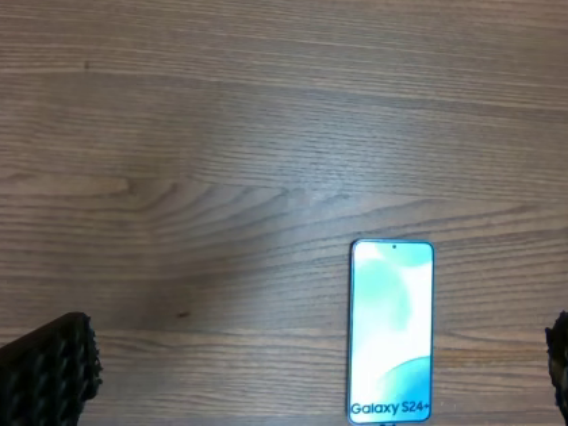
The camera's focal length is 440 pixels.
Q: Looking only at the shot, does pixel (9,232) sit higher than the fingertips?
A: yes
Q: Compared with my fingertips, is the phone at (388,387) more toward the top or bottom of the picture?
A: bottom
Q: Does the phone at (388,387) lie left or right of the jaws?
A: right
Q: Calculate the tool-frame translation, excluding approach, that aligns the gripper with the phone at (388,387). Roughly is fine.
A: right: 3 in, then down: 10 in
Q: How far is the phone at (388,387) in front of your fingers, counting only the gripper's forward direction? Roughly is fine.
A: ~8 in
